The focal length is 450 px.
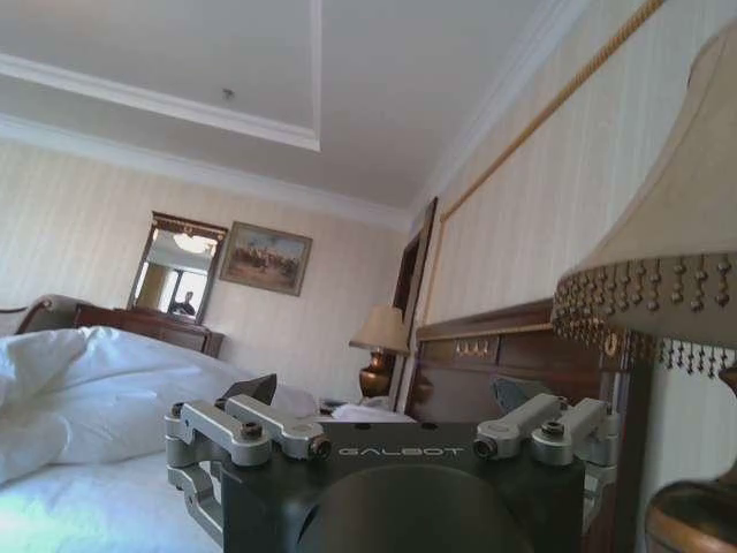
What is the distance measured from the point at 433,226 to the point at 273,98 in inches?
58.27

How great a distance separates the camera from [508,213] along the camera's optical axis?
1.834 metres

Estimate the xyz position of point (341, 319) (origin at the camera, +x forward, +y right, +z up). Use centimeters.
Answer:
(438.5, -21.7, -38.8)

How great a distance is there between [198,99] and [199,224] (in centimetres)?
124.4

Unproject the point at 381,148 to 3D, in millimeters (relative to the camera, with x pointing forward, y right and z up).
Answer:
(3379, 134, 988)

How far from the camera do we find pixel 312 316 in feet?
14.309

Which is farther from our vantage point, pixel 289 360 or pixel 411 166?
pixel 289 360

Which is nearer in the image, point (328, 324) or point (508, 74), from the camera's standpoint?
point (508, 74)

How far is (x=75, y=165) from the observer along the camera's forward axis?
14.217 feet

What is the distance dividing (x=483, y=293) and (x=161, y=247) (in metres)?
3.407

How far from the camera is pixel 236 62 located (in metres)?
2.862

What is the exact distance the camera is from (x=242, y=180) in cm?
448.3

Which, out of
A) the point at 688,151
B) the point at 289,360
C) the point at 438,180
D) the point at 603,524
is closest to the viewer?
the point at 688,151

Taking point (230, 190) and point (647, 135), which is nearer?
point (647, 135)

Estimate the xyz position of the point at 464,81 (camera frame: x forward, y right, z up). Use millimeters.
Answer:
(2422, 544, 1072)

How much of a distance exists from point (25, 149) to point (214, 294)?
2311 millimetres

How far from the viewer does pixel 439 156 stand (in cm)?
331.2

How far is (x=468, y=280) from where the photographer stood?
7.119ft

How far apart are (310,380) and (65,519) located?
355.3 cm

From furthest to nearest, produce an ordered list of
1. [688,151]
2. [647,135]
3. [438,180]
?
[438,180] → [647,135] → [688,151]

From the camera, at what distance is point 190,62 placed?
297.1 cm

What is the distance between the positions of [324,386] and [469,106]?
2784 millimetres

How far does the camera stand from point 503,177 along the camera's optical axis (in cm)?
201.4
